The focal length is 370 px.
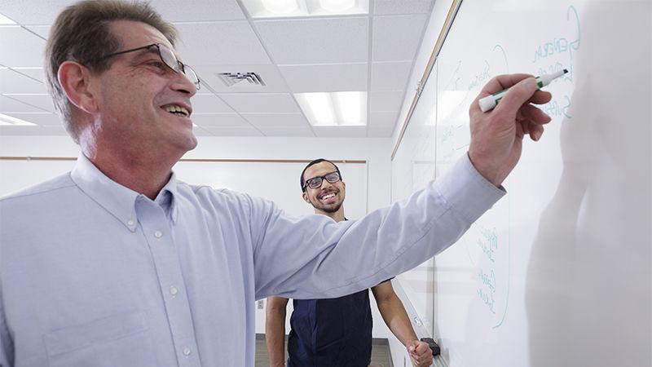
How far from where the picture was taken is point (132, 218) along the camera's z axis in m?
0.71

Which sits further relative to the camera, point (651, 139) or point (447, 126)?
point (447, 126)

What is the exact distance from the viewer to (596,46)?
17.1 inches

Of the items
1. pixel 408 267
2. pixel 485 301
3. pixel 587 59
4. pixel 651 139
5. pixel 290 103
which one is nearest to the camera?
pixel 651 139

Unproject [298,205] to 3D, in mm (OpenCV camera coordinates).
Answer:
(-333, 273, 4535)

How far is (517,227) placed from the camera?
2.19 feet

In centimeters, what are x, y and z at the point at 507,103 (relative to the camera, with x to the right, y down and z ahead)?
(23, -10, 48)

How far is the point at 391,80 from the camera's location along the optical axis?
2633 mm

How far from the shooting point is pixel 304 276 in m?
0.87

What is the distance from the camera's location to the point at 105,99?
765 mm

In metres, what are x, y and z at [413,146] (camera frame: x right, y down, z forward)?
(0.52, -0.22, 2.20)

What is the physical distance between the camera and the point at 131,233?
697mm

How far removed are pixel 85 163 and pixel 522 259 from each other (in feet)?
2.77

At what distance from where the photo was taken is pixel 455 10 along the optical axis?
3.85 feet

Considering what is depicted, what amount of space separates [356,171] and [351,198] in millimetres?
333

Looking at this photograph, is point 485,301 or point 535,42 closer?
point 535,42

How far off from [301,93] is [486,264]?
2.41m

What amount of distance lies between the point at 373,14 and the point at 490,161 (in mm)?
1458

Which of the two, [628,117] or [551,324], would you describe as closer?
[628,117]

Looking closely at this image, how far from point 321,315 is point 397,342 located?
1538 millimetres

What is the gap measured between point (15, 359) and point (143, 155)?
0.40 m

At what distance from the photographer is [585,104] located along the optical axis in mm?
460

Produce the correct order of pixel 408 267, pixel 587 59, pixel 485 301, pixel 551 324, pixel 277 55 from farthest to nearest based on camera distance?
1. pixel 277 55
2. pixel 485 301
3. pixel 408 267
4. pixel 551 324
5. pixel 587 59
